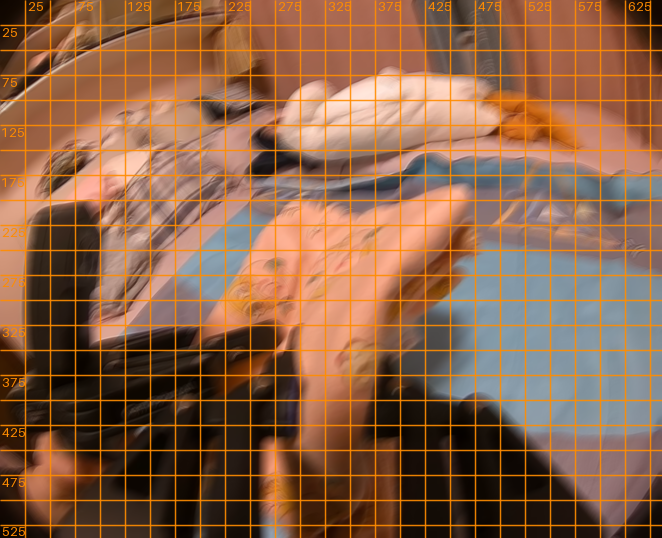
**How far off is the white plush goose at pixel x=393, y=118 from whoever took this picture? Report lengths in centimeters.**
44.6

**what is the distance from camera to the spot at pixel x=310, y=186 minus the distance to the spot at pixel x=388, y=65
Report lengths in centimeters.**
-28.3

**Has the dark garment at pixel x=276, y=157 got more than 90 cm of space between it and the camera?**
no

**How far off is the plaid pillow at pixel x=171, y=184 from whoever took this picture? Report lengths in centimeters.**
73.0

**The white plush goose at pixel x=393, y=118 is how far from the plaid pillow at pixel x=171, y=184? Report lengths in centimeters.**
73.5

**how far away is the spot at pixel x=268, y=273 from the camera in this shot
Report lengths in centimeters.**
17.6

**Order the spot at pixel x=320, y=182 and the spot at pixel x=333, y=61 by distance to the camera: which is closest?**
spot at pixel x=320, y=182

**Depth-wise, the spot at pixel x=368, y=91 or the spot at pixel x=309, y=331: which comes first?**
spot at pixel x=309, y=331

